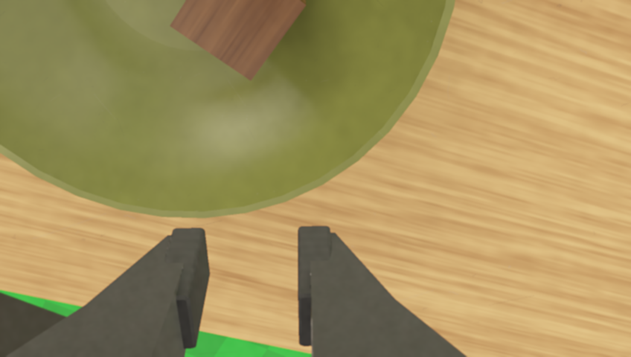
Depth reading at the spot at (404, 62)?

around 21.0cm

Which is closer to where the photo was taken from, the block at (237, 29) or the spot at (58, 307)?

the block at (237, 29)

Which one is farther, camera-wise: the spot at (500, 51) or the spot at (222, 40)?

the spot at (500, 51)

Can you measure the spot at (24, 177) to the block at (237, 29)?

around 13.3cm

Need depth of the spot at (76, 210) from the camera.

around 28.0cm

Measure how far the spot at (500, 51) and the spot at (76, 210) are from each other.

around 20.2cm

